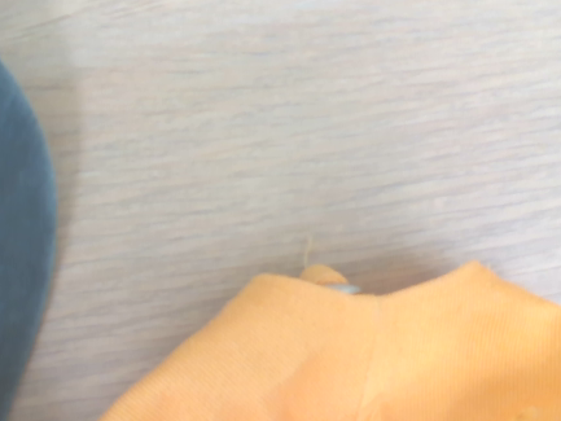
Q1. How much distance separates the camera from pixel (549, 113) in inches? Roughly is fine.
A1. 9 inches.

Q2. Find a pale wood-grain table and give the pixel.
A2. (347, 97)

Q3. Estimate depth: the yellow-orange fabric cap @ (347, 409). Measure in inches. Roughly is fine.
A3. 7 inches.

